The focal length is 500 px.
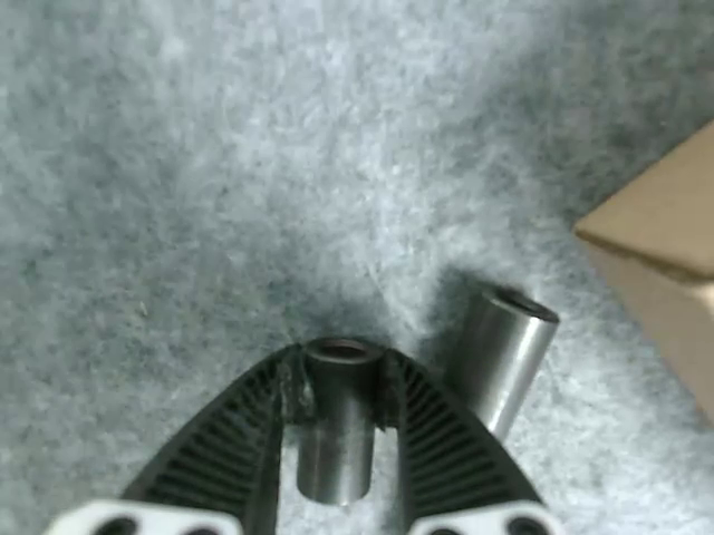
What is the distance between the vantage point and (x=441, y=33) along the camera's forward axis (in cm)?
10.6

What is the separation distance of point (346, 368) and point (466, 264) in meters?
0.04

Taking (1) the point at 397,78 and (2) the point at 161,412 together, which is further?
(2) the point at 161,412

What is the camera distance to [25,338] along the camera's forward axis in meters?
0.13

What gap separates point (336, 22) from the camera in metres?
0.11

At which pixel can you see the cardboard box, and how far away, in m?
[658,223], 0.080 m

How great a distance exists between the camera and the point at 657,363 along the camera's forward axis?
0.12 metres

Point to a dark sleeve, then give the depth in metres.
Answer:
(336, 428), 0.106 metres

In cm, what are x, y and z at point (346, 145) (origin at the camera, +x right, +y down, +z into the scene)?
(-0.5, -2.7, 11.2)

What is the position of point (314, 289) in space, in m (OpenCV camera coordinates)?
(-0.013, 0.005, 0.119)

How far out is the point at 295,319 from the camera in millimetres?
121

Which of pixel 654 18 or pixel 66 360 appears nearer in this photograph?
pixel 654 18

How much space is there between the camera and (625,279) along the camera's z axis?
9.4 cm

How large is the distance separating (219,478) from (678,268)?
2.95 inches

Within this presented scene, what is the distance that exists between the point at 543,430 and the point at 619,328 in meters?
0.03

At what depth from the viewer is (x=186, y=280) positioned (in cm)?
12.1

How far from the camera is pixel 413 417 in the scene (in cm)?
9.6
